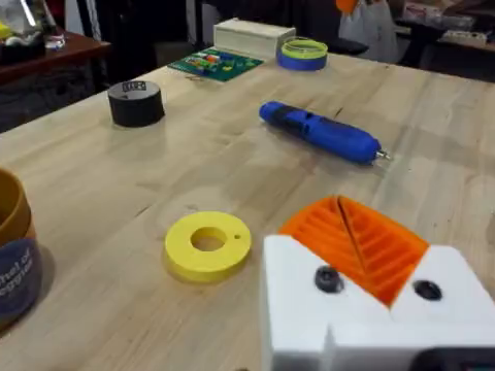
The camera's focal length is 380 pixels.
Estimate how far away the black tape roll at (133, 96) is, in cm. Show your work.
Actual size ≈ 8.0 cm
Edge pixels: (111, 108), (161, 99)
Apparent size = √((161 − 111)² + (108 − 99)²) = 51 px
Depth = focal length × actual size / apparent size = 380 × 8.0 / 51 = 59.6 cm
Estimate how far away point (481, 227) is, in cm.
43.7
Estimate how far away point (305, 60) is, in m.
0.848
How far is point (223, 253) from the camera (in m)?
0.371
